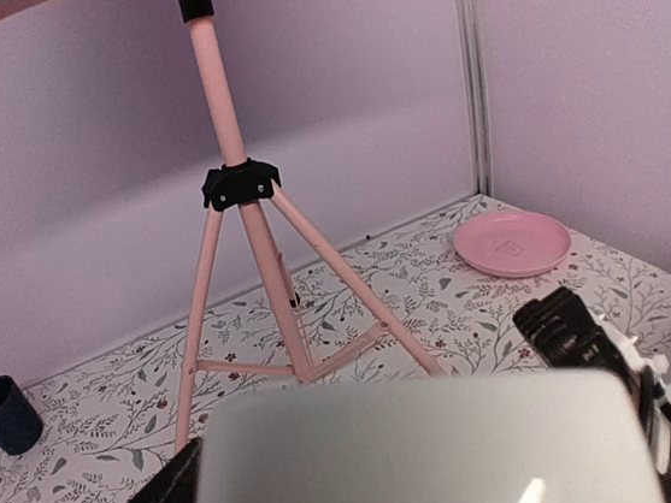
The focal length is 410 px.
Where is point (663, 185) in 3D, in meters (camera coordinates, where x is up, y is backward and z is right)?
(0.105, -0.498, 0.514)

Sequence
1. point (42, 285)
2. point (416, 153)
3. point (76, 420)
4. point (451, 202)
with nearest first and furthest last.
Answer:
1. point (76, 420)
2. point (42, 285)
3. point (416, 153)
4. point (451, 202)

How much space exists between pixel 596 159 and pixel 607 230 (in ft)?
0.431

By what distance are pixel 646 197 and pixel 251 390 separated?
2.193 ft

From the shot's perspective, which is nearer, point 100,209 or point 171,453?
point 171,453

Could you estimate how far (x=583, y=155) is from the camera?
624 millimetres

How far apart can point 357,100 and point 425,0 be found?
253 mm

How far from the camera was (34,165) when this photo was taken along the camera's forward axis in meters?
0.485

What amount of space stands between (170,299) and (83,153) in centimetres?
28.0

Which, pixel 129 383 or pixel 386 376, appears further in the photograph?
pixel 129 383

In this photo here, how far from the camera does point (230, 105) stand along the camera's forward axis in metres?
0.298

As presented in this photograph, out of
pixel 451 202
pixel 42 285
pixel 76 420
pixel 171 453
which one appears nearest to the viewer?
pixel 171 453

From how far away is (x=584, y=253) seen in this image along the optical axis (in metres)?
0.588

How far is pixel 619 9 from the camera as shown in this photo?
0.441 meters

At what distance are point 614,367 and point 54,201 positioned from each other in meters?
0.666

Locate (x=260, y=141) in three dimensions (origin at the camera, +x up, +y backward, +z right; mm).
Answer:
(177, -640, -121)

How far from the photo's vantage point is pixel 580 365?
117 mm

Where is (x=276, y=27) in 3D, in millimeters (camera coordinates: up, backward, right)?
(354, -579, -95)

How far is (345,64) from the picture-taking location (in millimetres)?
655

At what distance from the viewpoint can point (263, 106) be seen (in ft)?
2.033

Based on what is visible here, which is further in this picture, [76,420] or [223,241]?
[223,241]

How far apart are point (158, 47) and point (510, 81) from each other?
0.631 m

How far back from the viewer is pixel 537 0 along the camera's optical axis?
22.23 inches
